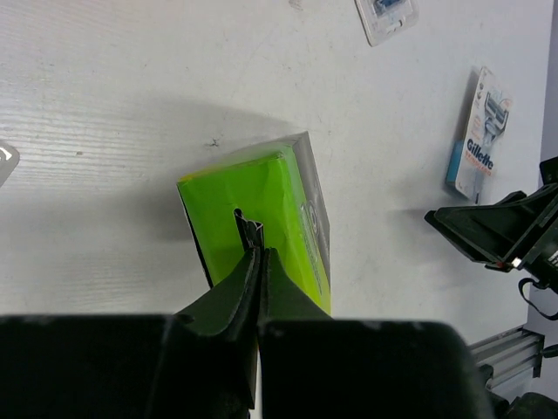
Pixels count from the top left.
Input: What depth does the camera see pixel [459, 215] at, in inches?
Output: 14.6 in
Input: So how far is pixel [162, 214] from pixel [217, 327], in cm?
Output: 24.0 cm
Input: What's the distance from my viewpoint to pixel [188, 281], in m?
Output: 0.307 m
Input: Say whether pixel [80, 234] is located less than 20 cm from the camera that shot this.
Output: No
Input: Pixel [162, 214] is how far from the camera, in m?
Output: 0.290 m
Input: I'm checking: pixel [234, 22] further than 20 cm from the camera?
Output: Yes
